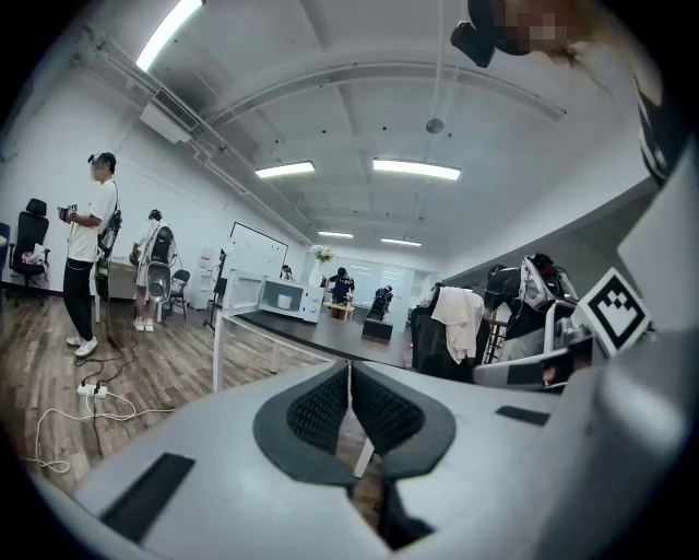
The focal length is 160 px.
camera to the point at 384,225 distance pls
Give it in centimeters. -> Roughly 586.9 cm.
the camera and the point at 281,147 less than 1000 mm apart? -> No
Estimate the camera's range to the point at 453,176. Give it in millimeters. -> The camera is 1879 mm from the point at 453,176.
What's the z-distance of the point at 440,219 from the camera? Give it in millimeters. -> That's 4605 mm.
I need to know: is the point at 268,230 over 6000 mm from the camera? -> No
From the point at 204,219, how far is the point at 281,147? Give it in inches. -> 89.1 in or so.
